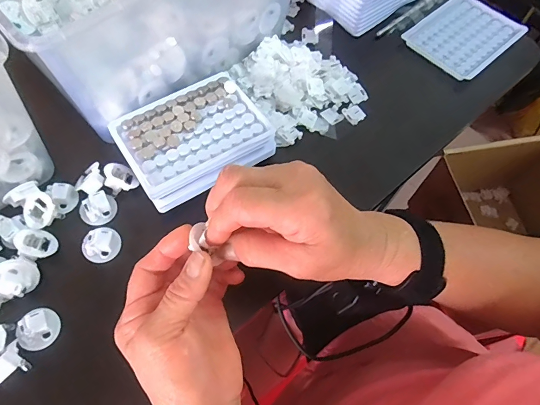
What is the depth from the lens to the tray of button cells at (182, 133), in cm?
34.7
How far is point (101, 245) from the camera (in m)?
0.319
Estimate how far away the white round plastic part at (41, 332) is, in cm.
29.7
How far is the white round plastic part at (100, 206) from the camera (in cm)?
34.4
